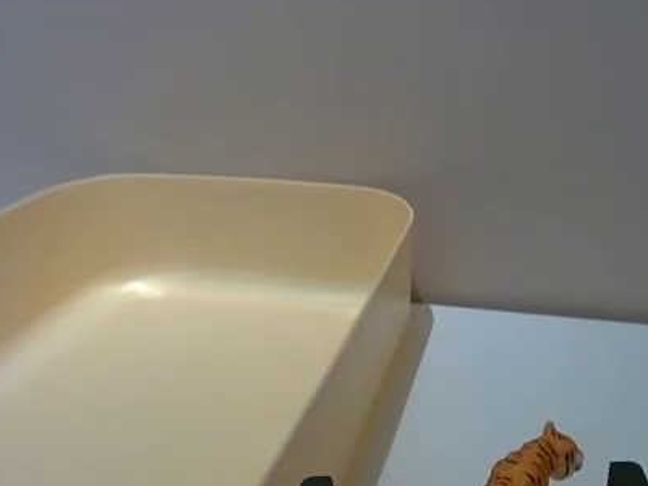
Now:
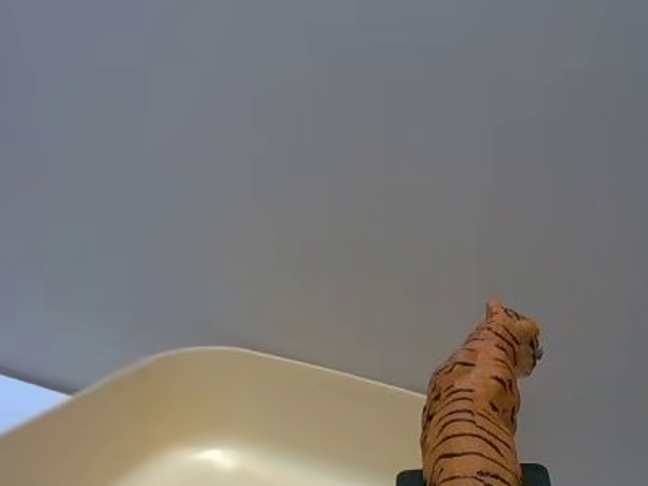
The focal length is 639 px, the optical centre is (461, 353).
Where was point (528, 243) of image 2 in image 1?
[389, 1]
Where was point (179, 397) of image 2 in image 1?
[87, 234]
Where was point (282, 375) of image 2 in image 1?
[184, 193]
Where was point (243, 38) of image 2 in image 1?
out of view
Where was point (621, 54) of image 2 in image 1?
out of view
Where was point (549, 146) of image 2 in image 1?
out of view
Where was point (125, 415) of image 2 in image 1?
[34, 253]
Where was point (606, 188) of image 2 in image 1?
out of view
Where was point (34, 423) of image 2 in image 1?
out of view
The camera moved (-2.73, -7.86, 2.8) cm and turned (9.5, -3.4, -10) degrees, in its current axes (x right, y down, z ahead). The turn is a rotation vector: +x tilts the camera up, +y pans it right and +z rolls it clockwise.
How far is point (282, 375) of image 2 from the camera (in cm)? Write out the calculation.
In image 1: (184, 193)
Lens distortion: small
Without the rotation = (184, 193) rotated by (-9.5, 3.4, 10) degrees = (257, 264)
Parallax in y = 264 - 375 = -111 px
Pixels from centre = 264 - 353 = -89 px
Depth = (focal length × move down - pixels from centre × move ahead) / parallax = (639 × (-7.86) - (-89) × 2.8) / (-111) = (-5022.54 - (-249.2)) / (-111) = -4773.34 / (-111) = 43.0 cm
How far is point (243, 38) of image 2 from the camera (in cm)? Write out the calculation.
In image 1: out of view, so can't triangulate
Depth ≈ 36.0 cm
